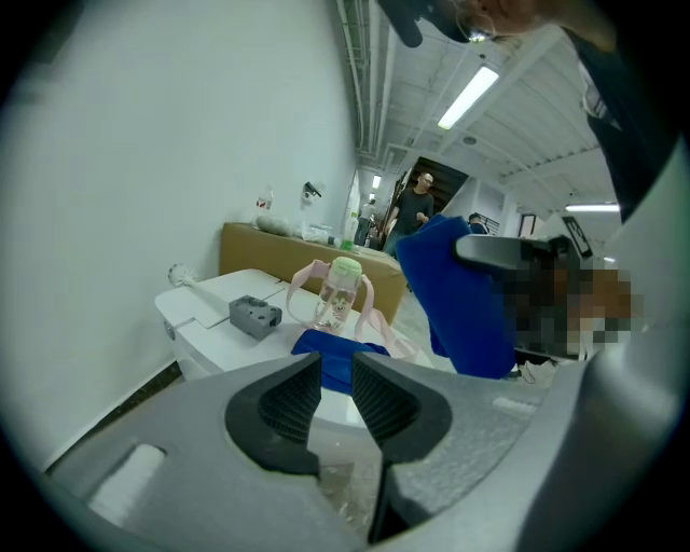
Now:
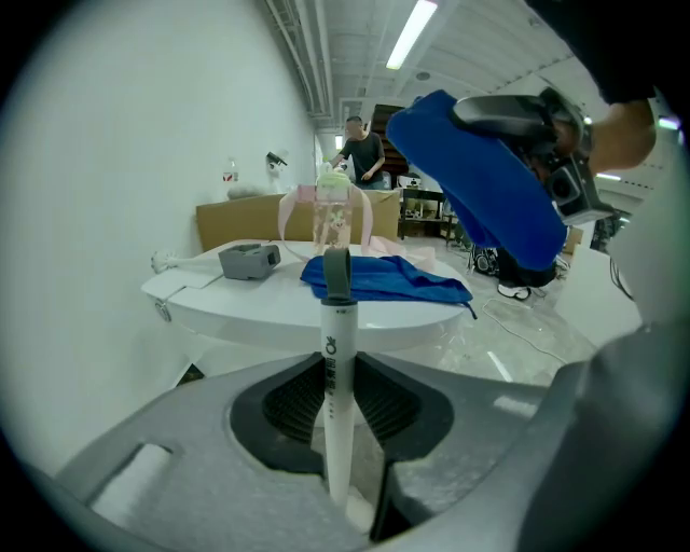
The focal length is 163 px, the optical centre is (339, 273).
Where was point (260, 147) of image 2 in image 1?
[300, 174]
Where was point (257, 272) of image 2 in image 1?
[257, 333]
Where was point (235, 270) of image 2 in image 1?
[240, 322]
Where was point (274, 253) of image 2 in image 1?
[276, 318]
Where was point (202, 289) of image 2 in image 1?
[208, 329]
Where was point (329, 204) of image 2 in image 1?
[336, 288]
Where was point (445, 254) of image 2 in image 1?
hidden
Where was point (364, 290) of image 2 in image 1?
[340, 380]
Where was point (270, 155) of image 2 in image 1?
[307, 185]
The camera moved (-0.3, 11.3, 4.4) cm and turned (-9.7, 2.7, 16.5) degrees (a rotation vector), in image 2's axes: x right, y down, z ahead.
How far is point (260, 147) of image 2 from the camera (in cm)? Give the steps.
Match in image 1: (300, 174)
Lens distortion: too large to triangulate
Depth by eye ≈ 102.7 cm
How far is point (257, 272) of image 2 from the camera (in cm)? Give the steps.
Match in image 1: (257, 333)
Lens distortion: too large to triangulate
Depth by eye ≈ 25.9 cm
